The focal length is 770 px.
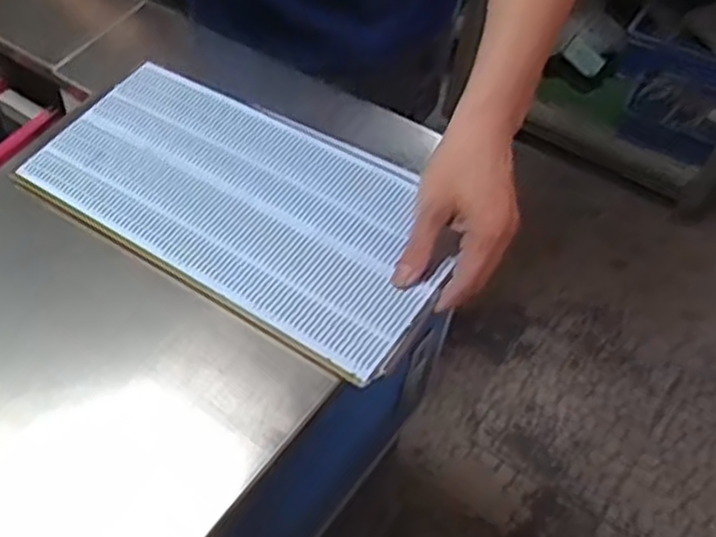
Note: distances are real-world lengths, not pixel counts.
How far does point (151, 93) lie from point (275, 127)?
0.449 ft

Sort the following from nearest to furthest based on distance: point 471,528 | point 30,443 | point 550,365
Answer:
point 30,443 < point 471,528 < point 550,365

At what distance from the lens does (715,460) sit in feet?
5.27

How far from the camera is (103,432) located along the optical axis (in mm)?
548

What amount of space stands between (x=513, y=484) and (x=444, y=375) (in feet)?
0.81

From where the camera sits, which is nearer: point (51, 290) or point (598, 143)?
point (51, 290)

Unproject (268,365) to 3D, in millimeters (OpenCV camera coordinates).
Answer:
(-69, 73, 574)

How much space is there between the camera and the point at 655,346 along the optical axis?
1.83m

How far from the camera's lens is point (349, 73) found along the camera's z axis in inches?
37.66

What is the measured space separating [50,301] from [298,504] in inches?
13.01

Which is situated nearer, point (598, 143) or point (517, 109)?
point (517, 109)

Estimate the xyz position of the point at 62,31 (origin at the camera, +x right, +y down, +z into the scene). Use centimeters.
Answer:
(-40.2, -32.2, 102.1)

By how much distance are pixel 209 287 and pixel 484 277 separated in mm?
214

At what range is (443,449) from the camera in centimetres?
154.8

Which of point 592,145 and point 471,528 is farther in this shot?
point 592,145

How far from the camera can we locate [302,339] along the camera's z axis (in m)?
0.59

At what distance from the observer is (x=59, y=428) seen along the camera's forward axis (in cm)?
54.8

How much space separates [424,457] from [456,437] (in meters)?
0.08

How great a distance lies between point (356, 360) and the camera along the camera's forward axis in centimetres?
58.0

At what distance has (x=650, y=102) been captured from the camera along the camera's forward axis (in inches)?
80.93

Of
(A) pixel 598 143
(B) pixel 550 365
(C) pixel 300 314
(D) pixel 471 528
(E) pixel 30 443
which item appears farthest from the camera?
(A) pixel 598 143

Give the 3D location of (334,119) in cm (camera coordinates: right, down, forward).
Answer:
(-2.8, -14.5, 77.9)

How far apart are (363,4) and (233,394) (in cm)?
49.6
